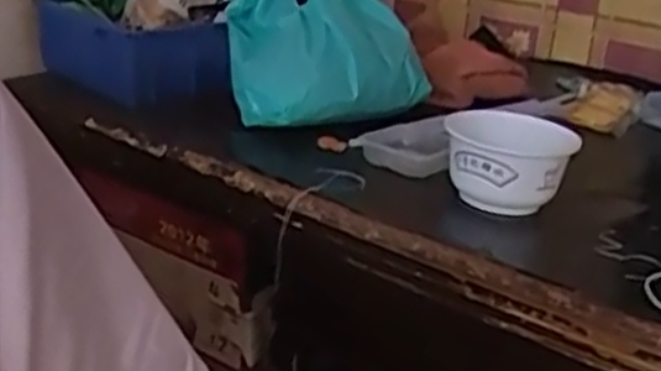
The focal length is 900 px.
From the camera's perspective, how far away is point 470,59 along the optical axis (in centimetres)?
104.1

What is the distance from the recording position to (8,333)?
20.6 cm

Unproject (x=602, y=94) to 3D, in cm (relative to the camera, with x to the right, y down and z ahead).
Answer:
(32.7, -11.0, 109.6)

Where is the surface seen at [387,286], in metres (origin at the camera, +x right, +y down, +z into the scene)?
(0.045, 0.079, 0.710)

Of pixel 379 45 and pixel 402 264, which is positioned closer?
pixel 402 264

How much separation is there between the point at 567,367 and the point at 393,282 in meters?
0.143

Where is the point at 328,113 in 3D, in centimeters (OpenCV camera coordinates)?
(-0.2, -7.0, 87.2)

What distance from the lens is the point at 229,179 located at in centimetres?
77.8

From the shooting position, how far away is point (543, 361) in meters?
0.660

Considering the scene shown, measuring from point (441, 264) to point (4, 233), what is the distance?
50.0cm

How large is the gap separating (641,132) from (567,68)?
0.536 ft

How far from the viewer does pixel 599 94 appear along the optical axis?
1.098 metres

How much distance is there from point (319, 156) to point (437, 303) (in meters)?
0.215

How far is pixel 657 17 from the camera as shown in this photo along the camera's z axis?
1.179 metres

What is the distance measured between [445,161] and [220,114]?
0.759 feet

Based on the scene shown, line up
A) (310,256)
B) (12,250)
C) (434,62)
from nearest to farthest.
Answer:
(12,250), (310,256), (434,62)

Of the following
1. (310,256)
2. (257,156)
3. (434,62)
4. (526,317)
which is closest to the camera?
(526,317)

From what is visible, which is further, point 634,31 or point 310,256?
point 634,31

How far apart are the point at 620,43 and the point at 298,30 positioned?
2.057 feet

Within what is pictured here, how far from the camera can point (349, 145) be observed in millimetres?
856

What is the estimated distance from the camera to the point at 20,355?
20.9 cm

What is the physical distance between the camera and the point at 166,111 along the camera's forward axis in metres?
0.886

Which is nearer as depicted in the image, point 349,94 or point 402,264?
point 402,264
